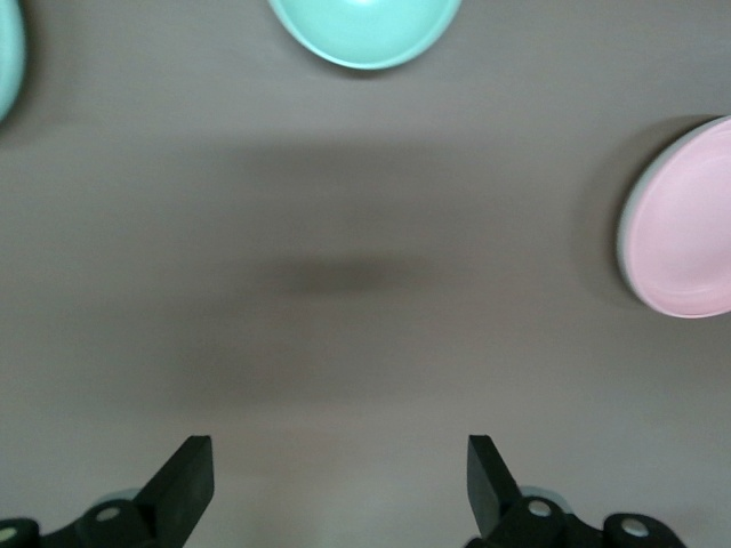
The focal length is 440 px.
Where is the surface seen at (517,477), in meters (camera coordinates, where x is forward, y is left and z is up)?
(0.554, -0.187, -0.251)

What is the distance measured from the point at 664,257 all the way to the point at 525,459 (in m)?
0.284

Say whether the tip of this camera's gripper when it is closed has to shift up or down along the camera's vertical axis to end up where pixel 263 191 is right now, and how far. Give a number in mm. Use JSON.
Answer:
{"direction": "up", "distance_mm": 139}

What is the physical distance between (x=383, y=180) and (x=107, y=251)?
25.7cm

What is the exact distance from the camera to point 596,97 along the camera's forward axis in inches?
14.98

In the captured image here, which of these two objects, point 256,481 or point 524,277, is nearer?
point 524,277

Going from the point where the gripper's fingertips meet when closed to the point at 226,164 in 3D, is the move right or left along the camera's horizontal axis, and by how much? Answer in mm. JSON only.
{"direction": "left", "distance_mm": 111}

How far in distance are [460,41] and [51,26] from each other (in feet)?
1.021

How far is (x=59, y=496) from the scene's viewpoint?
0.506 m

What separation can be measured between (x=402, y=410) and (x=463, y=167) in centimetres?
27.1

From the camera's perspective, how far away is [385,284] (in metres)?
0.433

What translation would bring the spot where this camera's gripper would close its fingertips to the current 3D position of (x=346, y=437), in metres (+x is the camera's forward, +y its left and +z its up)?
(0.341, 0.015, -0.119)

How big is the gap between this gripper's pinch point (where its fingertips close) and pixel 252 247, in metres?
0.277

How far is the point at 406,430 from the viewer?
50.8 centimetres

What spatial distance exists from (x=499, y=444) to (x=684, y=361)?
9.13 inches

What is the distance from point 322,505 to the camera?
0.545 m

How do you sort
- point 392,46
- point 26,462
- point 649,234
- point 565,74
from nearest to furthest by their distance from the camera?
point 392,46
point 565,74
point 649,234
point 26,462

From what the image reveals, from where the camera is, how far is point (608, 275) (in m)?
0.451

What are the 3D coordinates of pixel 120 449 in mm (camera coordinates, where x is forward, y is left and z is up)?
(487, 276, -189)

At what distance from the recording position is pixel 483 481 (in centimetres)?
12.7

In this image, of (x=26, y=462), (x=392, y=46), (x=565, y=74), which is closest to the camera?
(x=392, y=46)

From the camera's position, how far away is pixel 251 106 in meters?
0.361

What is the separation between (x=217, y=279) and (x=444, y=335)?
234 millimetres

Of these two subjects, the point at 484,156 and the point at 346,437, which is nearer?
the point at 484,156

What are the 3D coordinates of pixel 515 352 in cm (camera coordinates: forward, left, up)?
(47.8, -15.9, -7.9)

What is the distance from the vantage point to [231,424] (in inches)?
19.05

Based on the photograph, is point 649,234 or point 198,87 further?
point 649,234
